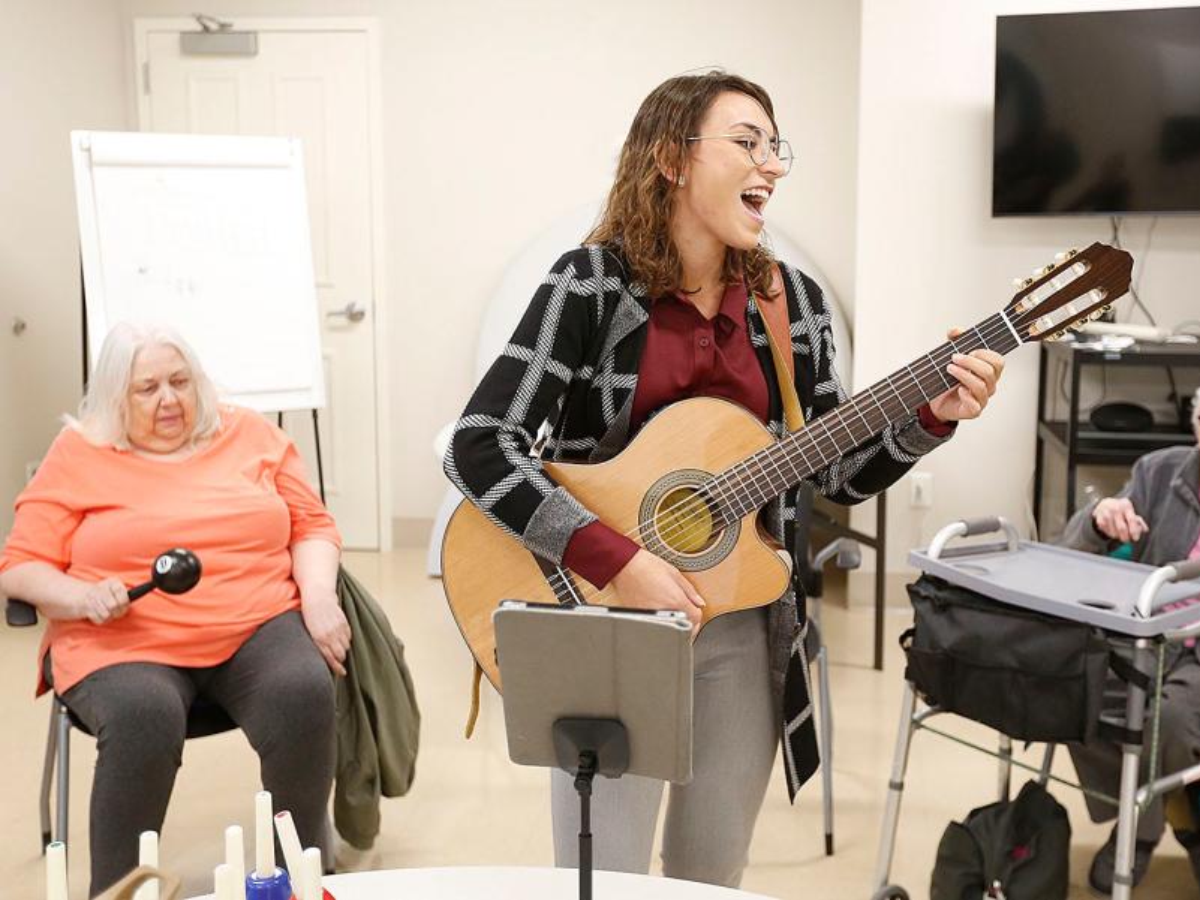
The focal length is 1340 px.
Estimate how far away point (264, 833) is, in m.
0.99
